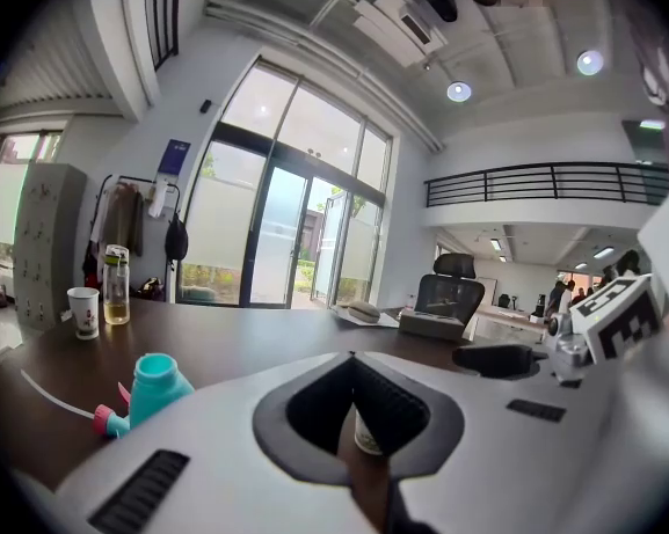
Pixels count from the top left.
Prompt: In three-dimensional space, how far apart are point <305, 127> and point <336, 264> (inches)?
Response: 99.4 inches

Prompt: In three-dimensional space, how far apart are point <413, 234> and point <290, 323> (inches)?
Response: 157.6 inches

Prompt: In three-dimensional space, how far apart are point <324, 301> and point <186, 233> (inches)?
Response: 95.2 inches

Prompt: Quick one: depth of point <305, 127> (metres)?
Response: 2.570 metres

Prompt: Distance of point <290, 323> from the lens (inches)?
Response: 21.4 inches

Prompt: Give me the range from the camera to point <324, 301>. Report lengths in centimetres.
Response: 326.5 centimetres

